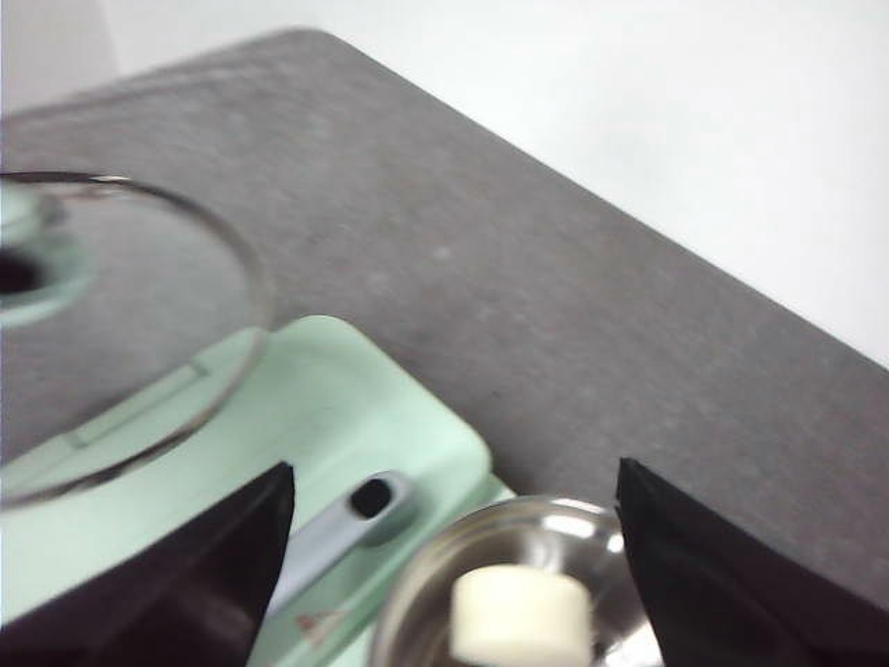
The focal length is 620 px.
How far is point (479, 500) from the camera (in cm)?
36.4
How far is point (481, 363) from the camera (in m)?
0.515
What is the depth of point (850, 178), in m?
0.513
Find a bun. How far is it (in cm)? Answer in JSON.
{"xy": [517, 614], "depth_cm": 26.5}
